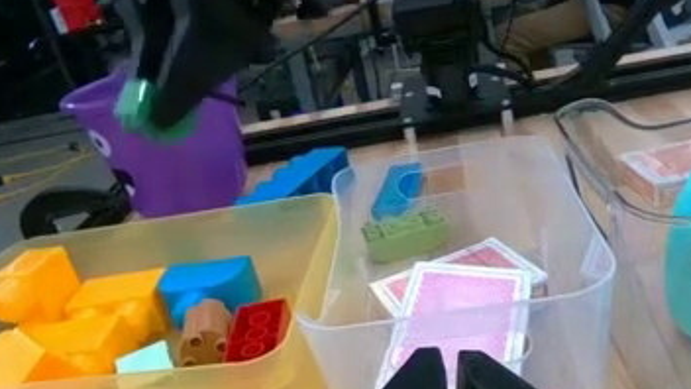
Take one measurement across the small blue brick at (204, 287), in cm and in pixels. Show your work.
Physical span ≈ 6.3 cm
Edges: (163, 301), (254, 270)
Span in the image = √((254 - 163)² + (301 - 270)²) = 96 px
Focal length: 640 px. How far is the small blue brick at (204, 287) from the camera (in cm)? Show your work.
Depth = focal length × physical span / span in the image = 640 × 6.3 / 96 = 42.0 cm
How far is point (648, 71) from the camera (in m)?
0.718
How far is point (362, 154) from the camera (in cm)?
71.2
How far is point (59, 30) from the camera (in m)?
4.154
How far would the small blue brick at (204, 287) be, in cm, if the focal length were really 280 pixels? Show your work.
Depth = focal length × physical span / span in the image = 280 × 6.3 / 96 = 18.4 cm
